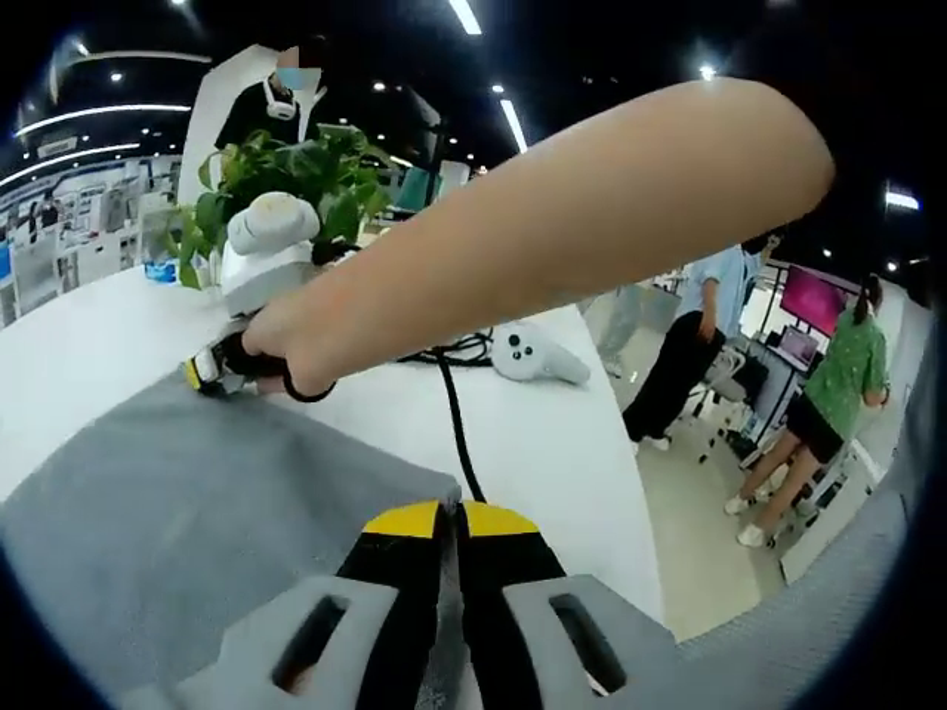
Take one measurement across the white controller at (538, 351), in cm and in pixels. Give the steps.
Real size ≈ 10.4 cm
Endpoints: (491, 349), (571, 353)
Apparent size = √((571 - 491)² + (353 - 349)²) = 80 px
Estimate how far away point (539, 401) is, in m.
0.35
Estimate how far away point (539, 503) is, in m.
0.21
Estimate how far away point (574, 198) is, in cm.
8.6
